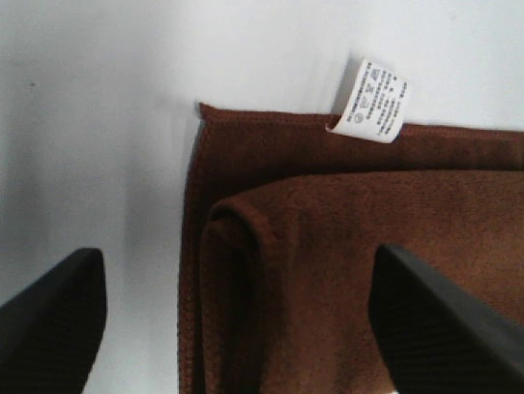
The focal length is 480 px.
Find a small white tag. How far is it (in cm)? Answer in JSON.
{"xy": [371, 100], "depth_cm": 18.4}
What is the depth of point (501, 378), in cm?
6.8
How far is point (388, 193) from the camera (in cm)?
16.8
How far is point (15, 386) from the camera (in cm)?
7.4
